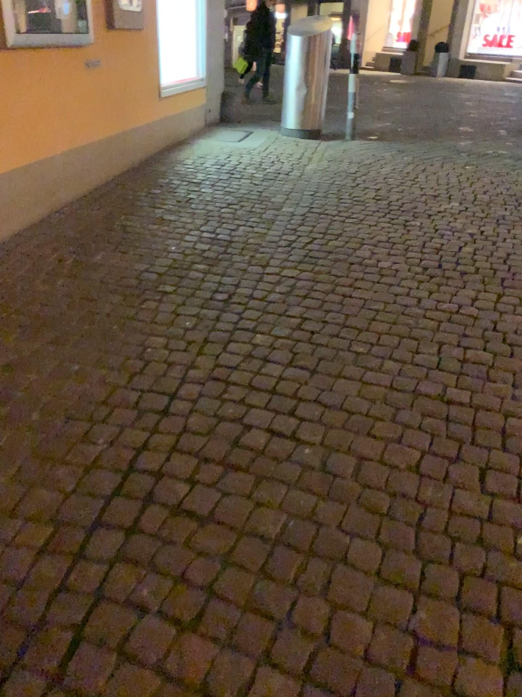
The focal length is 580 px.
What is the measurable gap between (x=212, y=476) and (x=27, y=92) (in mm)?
2832

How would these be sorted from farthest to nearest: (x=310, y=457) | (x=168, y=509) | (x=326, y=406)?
(x=326, y=406) > (x=310, y=457) > (x=168, y=509)

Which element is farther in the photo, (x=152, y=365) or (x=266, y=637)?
(x=152, y=365)

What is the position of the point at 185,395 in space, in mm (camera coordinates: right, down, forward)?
(-288, 206, 2209)

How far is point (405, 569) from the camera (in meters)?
1.50

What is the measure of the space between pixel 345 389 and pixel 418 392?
28 cm

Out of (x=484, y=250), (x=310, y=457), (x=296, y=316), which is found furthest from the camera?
(x=484, y=250)

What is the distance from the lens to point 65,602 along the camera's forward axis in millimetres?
1421

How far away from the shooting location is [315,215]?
13.9 feet

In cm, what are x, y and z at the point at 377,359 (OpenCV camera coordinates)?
(50, 8, 243)

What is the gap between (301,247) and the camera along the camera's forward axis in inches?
144

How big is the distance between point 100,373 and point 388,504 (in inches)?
48.7

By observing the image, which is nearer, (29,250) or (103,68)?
(29,250)

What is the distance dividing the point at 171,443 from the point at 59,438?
38cm

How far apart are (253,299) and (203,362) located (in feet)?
2.14

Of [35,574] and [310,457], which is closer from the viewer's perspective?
[35,574]

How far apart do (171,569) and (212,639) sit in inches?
9.2

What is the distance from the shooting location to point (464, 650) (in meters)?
1.31

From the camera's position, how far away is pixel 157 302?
289 cm

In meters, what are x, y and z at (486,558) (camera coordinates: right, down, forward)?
(0.61, 0.58, 1.54)

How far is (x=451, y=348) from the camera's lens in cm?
251

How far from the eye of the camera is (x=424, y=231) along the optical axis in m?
3.95

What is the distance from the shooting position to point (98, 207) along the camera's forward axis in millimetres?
4098
